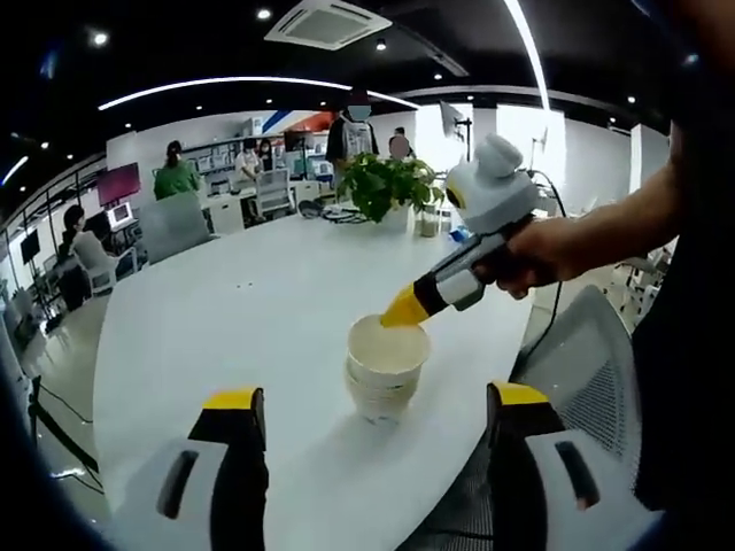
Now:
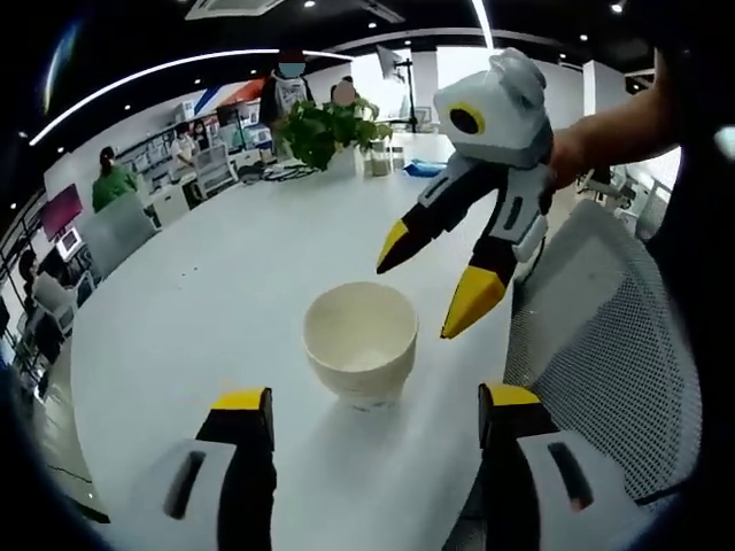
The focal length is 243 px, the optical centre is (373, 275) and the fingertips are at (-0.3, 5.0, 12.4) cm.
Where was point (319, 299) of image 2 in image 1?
[358, 322]
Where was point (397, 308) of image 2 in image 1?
[416, 336]
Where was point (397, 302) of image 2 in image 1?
[417, 333]
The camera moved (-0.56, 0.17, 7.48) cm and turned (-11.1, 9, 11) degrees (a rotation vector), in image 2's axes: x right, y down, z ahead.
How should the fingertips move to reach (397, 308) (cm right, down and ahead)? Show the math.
Same point in image 1: (416, 336)
Lens distortion: too large to triangulate
Estimated depth ~ 16.4 cm
Right of the camera = (x - centre x) * depth / focal length = (397 - 373) * 16.4 / 243 = 1.6 cm
Down from the camera = (y - centre y) * depth / focal length = (308 - 275) * 16.4 / 243 = 2.2 cm
Offset = (right, down, depth) - fingertips = (1.6, 2.2, 16.4) - (-0.3, 5.0, 12.4) = (1.9, -2.8, 4.0) cm
Between the fingers? no
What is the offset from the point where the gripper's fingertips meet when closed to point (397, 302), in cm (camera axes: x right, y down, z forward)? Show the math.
Same point in image 1: (417, 333)
Lens distortion: too large to triangulate
Estimated depth ~ 16.4 cm
Right of the camera = (x - centre x) * depth / focal length = (397 - 373) * 16.4 / 243 = 1.6 cm
Down from the camera = (y - centre y) * depth / focal length = (302 - 275) * 16.4 / 243 = 1.8 cm
Offset = (right, down, depth) - fingertips = (1.6, 1.8, 16.4) - (-0.3, 5.0, 12.4) = (1.9, -3.2, 4.0) cm
Between the fingers? no
